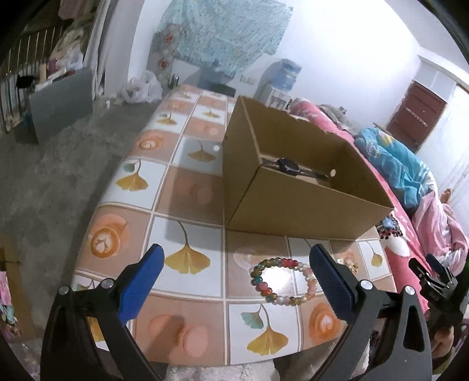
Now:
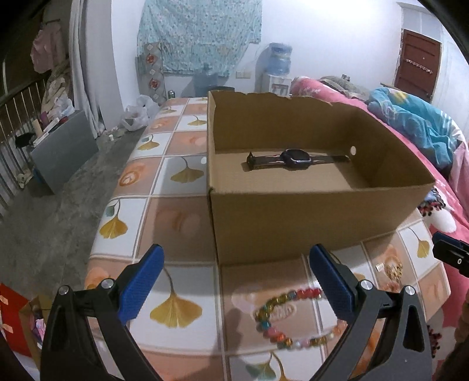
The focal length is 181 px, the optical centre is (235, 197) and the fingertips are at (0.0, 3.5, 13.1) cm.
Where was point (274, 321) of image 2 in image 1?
[264, 278]
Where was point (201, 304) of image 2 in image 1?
[209, 257]
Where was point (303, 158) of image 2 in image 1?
[293, 168]
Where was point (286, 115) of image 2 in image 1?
[290, 131]
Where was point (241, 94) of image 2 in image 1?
[261, 106]
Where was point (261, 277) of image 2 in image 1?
[255, 243]
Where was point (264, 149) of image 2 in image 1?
[265, 153]
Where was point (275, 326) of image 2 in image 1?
[265, 282]
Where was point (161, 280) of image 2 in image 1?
[177, 232]
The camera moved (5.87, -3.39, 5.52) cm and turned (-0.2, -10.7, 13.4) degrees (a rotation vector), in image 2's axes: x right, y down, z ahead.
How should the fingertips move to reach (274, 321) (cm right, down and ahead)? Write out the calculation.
Match in image 1: (264, 278)
Lens distortion: too large to triangulate
Depth by eye: about 14.2 cm
Right of the camera: about 3.8 cm
Down from the camera: about 11.9 cm
From the fingertips = (right, down, depth) - fingertips = (3.8, 11.9, 14.2) - (0.0, 3.5, 13.1) = (3.8, 8.4, 1.1) cm
Between the fingers? no
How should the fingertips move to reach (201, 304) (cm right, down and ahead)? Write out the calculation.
Match in image 1: (209, 257)
Lens distortion: too large to triangulate
Depth by eye: about 15.2 cm
Right of the camera: about -3.3 cm
Down from the camera: about 10.5 cm
From the fingertips = (right, down, depth) - fingertips = (-3.3, 10.5, 15.2) - (0.0, 3.5, 13.1) = (-3.3, 7.0, 2.1) cm
Between the fingers? no
